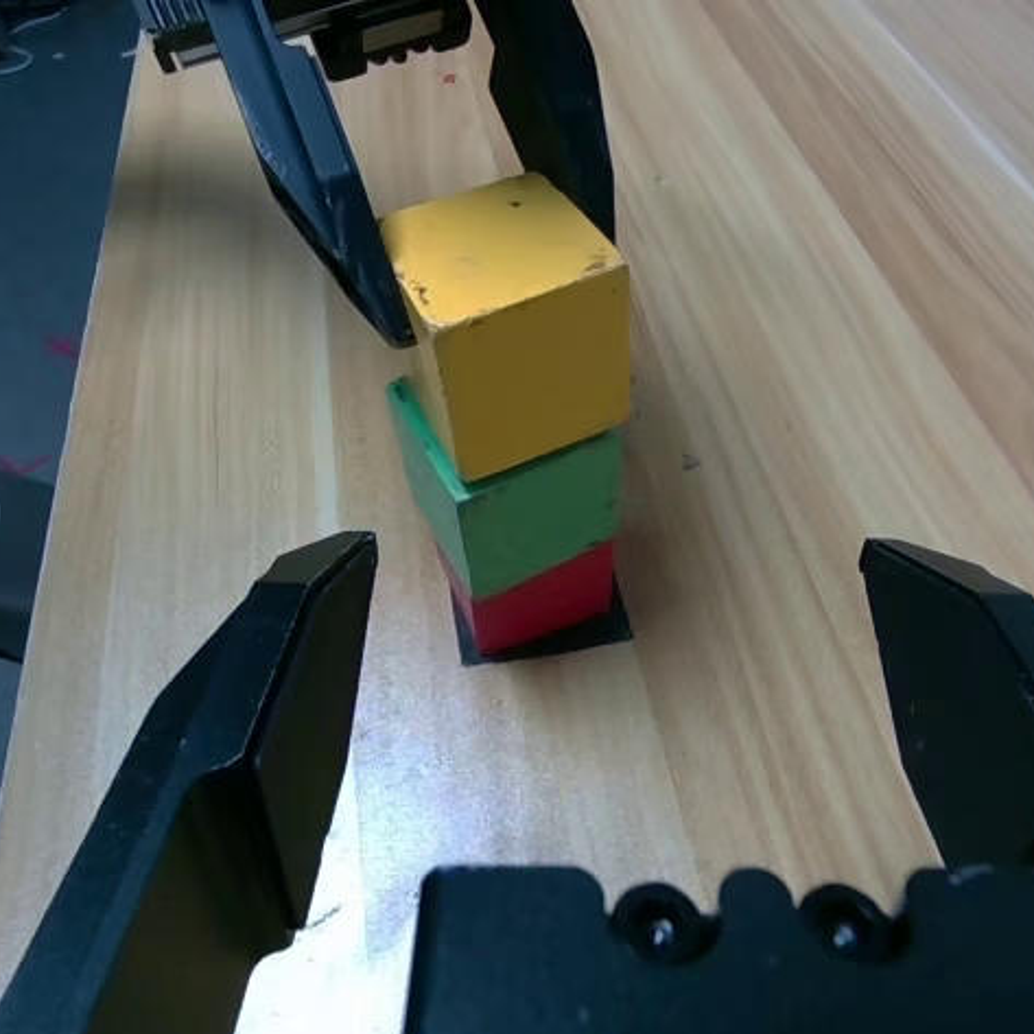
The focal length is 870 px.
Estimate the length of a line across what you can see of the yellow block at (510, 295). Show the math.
Real size ~ 5.8 cm
Opposite edges: (480, 189), (555, 448)
Size in pixels = sqrt((555 - 480)**2 + (448 - 189)**2) = 270 px
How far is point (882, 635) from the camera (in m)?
0.125
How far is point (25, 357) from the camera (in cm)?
136.1
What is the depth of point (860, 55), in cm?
43.4
